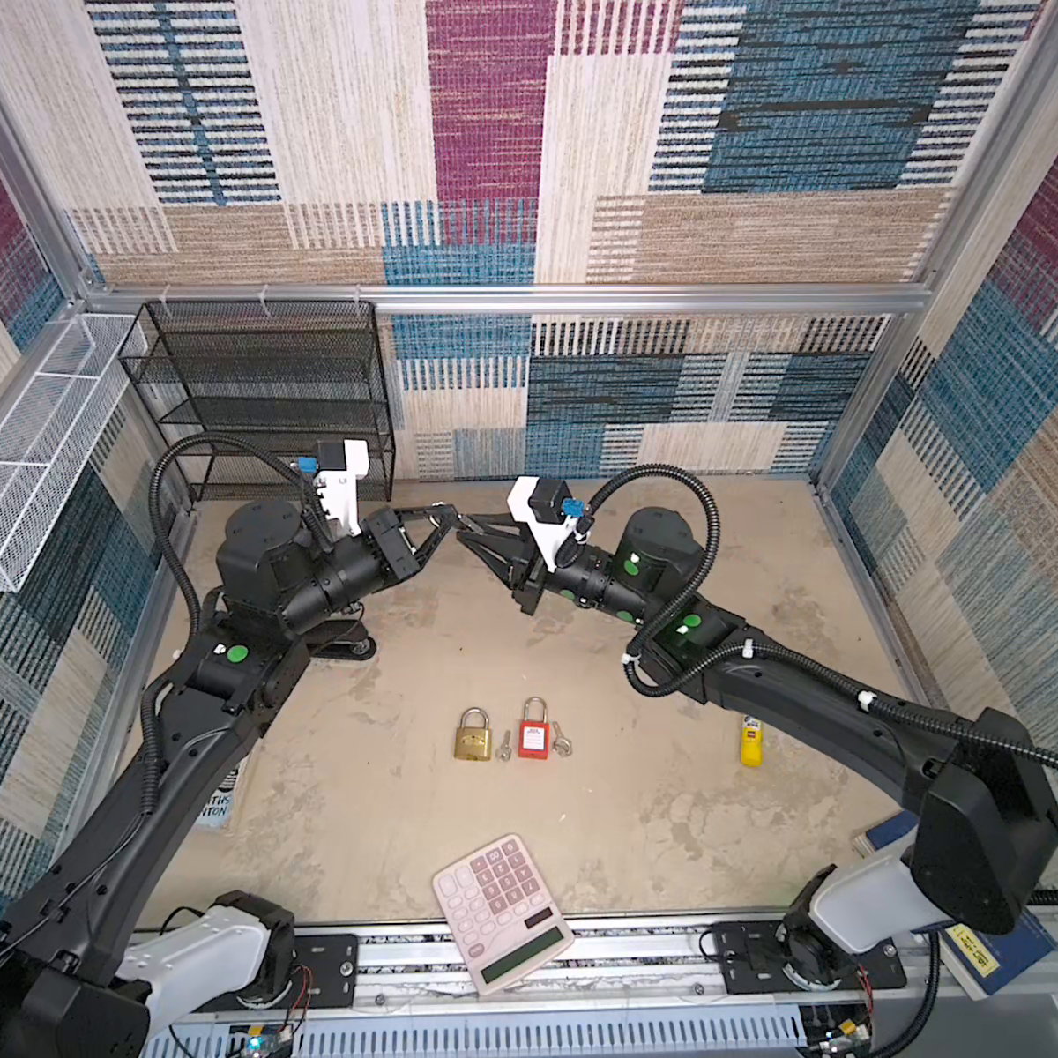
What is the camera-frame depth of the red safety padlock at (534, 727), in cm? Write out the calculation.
Physical span ≈ 9.3 cm
Edges: (534, 694), (534, 760)
Span in pixels = 760 − 694 = 66 px
Focal length ≈ 670 px
Distance = focal length × physical span ÷ span in pixels = 670 × 9.3 ÷ 66 = 94.4 cm
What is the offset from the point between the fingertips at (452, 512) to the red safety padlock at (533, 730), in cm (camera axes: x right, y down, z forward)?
10.0, 28.2, 24.7
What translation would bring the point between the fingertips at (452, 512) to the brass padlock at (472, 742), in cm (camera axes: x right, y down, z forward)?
1.6, 29.7, 24.2
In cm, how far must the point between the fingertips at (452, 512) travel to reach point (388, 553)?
10.6
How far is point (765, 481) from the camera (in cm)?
128.0
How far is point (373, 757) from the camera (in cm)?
90.7
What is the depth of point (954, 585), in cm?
95.2
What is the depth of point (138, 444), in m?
1.127
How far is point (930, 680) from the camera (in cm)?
100.3
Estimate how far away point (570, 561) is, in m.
0.632
